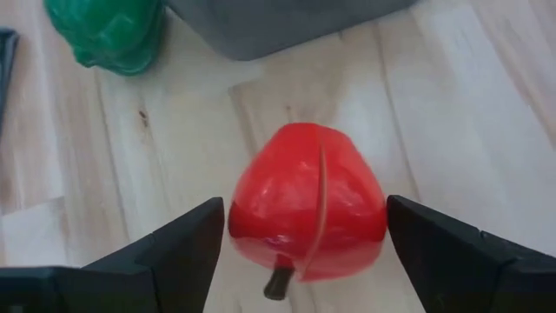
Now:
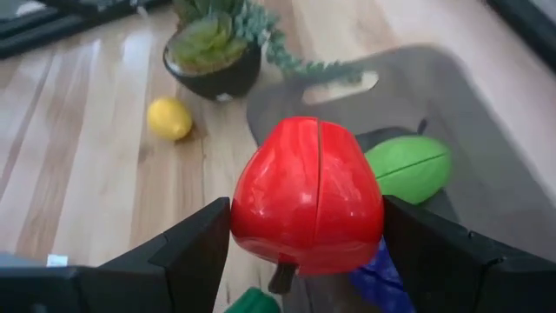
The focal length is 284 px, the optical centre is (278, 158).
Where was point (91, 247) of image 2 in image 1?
out of view
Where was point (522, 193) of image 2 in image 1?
out of view
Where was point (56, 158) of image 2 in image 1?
out of view
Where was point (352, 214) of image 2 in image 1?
moved
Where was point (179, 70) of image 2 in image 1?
out of view
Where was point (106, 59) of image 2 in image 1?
out of view
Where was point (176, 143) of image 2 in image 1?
out of view
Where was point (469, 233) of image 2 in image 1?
on the gripper
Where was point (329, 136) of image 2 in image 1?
moved
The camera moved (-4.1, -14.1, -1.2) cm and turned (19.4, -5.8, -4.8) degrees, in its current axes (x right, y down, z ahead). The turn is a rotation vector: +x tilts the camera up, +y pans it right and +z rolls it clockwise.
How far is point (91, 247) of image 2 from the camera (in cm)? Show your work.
Same point in image 1: out of view, so can't triangulate
Depth ≈ 26.7 cm
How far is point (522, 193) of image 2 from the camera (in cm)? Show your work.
Same point in image 1: out of view, so can't triangulate
Depth ≈ 20.3 cm
